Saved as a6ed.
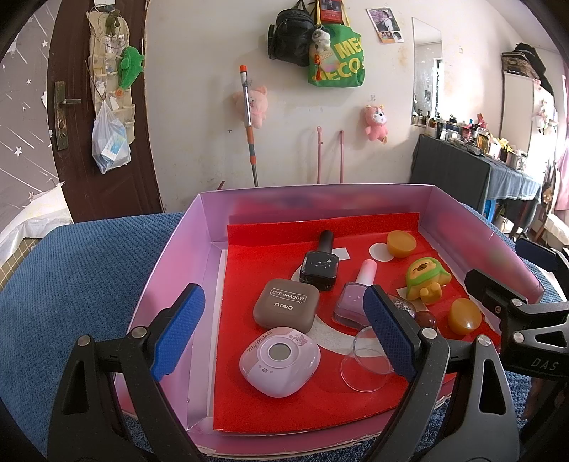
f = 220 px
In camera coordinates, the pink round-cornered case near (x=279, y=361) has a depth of 115 millimetres.
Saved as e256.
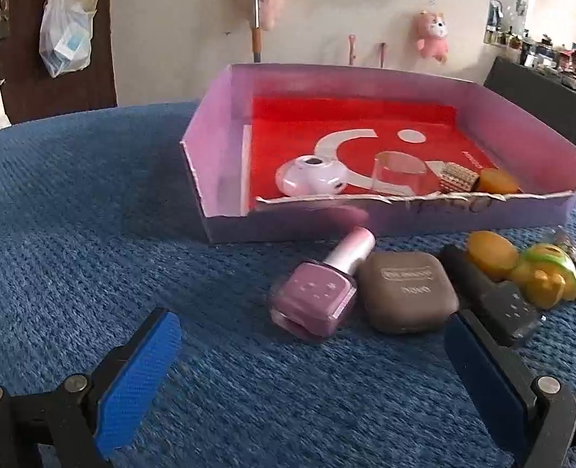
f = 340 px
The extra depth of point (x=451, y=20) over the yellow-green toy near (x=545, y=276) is 1034 millimetres.
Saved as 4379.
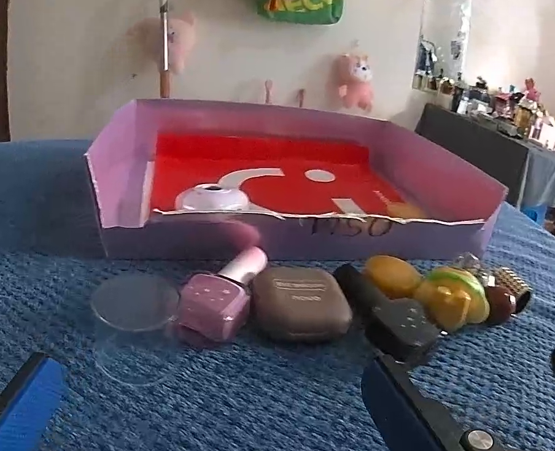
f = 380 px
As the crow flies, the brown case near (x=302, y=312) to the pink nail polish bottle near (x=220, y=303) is 39 millimetres.
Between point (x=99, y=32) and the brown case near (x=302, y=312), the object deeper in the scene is point (x=99, y=32).
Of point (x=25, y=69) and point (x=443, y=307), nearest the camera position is point (x=443, y=307).
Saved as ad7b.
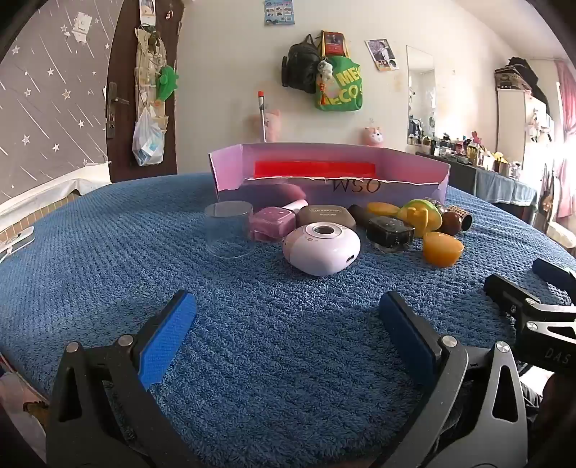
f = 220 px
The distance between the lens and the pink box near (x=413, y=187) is 239 millimetres.
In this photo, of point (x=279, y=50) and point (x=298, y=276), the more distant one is point (x=279, y=50).
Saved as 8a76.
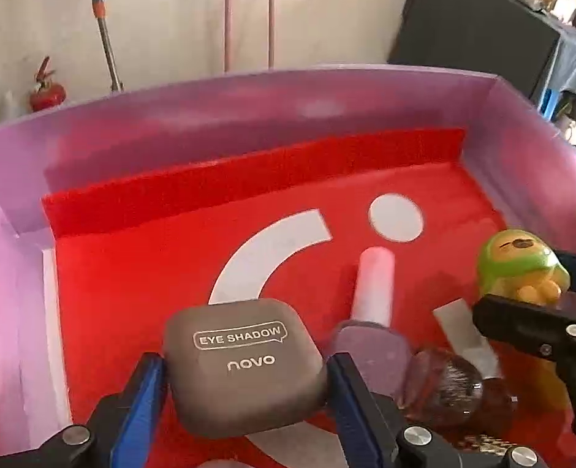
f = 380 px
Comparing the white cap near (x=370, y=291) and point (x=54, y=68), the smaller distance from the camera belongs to the white cap near (x=370, y=291).
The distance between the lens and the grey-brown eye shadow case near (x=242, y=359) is 103 millimetres.
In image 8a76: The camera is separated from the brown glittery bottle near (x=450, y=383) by 125 millimetres.
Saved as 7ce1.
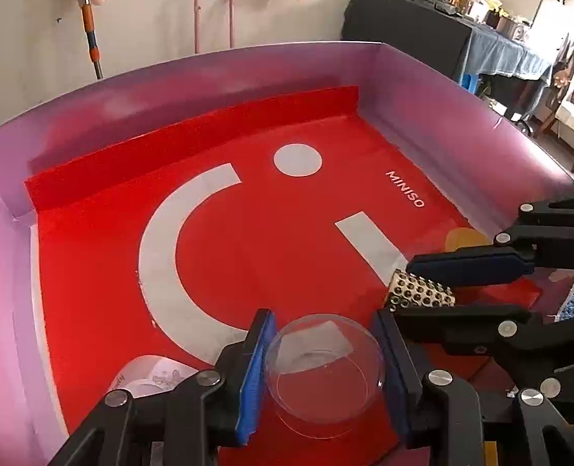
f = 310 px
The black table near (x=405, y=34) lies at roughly 1036 millimetres from the camera.
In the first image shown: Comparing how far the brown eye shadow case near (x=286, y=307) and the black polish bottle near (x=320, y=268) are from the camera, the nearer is the brown eye shadow case.
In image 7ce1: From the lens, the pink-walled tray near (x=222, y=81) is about 181 millimetres away.
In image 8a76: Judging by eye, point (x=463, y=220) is 210 millimetres from the camera.
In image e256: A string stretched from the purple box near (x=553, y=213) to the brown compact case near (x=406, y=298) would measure 180 millimetres.
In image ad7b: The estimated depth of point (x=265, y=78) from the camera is 1228 millimetres.
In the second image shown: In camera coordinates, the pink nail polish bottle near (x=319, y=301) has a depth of 151 millimetres.
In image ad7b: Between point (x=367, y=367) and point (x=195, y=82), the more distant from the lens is point (x=195, y=82).
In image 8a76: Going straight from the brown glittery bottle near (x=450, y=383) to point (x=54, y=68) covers 1326 millimetres.
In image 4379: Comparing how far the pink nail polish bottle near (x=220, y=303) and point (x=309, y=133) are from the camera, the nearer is the pink nail polish bottle near (x=220, y=303).
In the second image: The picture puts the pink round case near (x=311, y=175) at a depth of 225 millimetres.
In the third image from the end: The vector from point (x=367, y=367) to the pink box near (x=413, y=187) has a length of 233 millimetres.
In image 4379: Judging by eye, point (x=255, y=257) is 219 millimetres from the camera.
